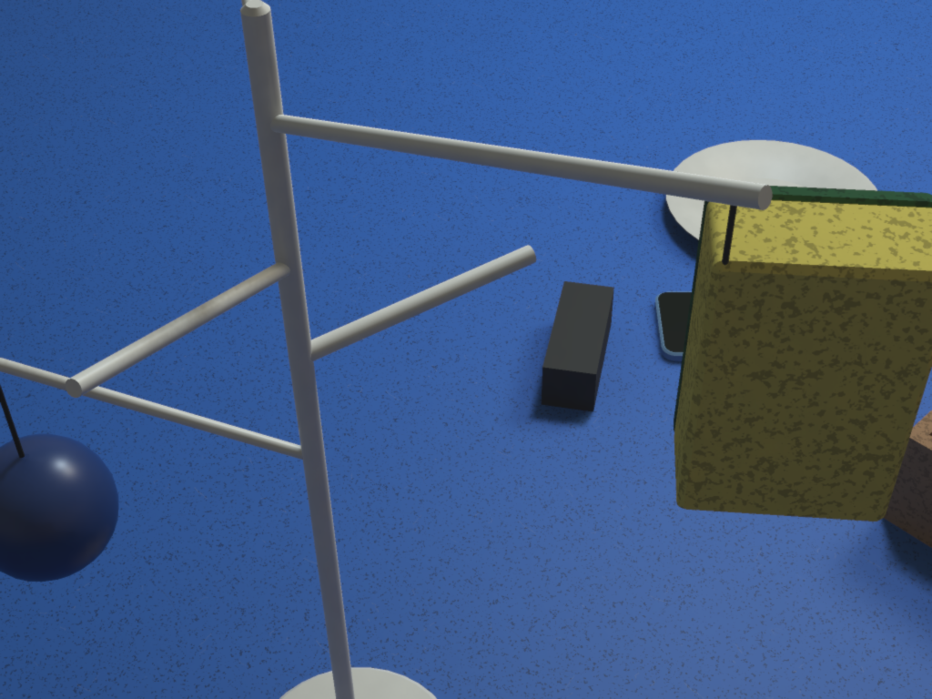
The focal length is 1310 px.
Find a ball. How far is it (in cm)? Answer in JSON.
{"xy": [54, 508], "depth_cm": 56.4}
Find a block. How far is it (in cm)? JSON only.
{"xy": [577, 346], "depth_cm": 92.0}
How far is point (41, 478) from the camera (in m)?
0.566
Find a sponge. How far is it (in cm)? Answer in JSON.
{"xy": [805, 354], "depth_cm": 34.6}
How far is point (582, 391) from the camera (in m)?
0.912
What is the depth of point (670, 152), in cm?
116.7
